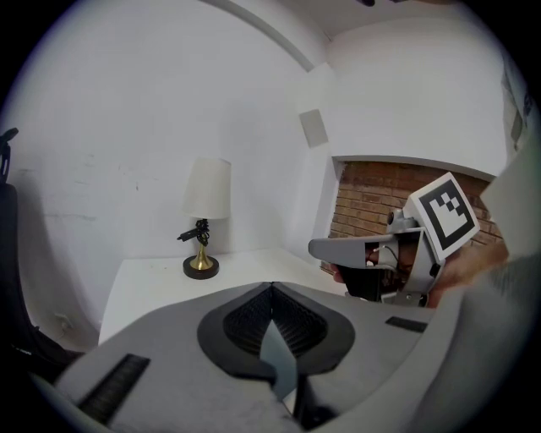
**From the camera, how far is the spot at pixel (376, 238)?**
Roughly 10.3cm.

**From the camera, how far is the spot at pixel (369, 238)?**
Roughly 10.7cm.

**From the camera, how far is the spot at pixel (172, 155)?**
Roughly 37.5cm.

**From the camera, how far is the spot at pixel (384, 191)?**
Roughly 65.9cm.

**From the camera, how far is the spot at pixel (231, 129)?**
Roughly 49.1cm.

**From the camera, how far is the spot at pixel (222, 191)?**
Roughly 36.6cm.

